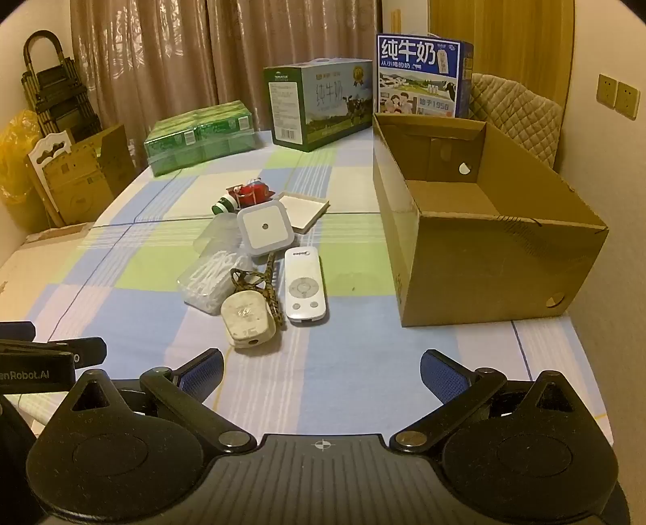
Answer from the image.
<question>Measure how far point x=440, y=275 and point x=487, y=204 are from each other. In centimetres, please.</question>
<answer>About 31.2 centimeters.</answer>
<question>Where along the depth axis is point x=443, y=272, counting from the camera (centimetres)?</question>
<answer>Approximately 24.1 centimeters.</answer>
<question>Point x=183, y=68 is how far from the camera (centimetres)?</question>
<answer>Estimated at 123.3 centimeters.</answer>
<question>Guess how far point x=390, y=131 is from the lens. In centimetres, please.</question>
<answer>About 45.8 centimeters from the camera.</answer>
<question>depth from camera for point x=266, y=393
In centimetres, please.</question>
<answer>Approximately 24.9 centimeters.</answer>
